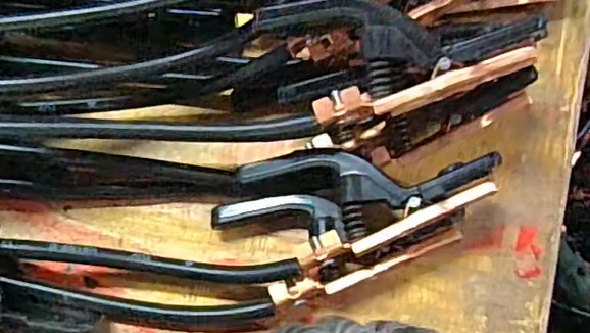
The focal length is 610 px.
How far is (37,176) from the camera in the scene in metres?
0.324

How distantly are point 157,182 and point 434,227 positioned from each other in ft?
0.471

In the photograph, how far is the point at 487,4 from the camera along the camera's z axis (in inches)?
12.88

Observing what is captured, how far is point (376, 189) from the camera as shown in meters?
0.275

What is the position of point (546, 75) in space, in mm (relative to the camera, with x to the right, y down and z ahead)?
(136, -49, 330)

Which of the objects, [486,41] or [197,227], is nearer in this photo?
[486,41]

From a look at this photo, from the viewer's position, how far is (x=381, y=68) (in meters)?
0.263

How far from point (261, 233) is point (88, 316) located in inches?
3.65

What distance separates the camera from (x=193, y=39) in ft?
1.084

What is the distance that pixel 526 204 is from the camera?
12.24 inches

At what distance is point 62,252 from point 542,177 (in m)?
0.239

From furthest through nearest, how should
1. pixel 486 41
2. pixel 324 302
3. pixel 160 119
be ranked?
pixel 160 119, pixel 324 302, pixel 486 41

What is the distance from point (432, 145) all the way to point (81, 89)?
0.584ft

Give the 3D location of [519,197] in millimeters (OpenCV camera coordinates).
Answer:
(114, 16, 312)

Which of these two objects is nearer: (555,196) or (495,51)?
(495,51)

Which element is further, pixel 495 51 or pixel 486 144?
pixel 486 144

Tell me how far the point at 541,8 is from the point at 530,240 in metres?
0.132

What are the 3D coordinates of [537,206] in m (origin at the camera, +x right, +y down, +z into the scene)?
(0.123, 0.020, 0.310)

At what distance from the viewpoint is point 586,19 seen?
34.1 centimetres

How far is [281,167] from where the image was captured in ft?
0.947

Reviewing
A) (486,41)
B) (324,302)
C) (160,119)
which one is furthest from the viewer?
(160,119)

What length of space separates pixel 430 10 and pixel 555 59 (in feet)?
0.267

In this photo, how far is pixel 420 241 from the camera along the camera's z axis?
28.8 centimetres
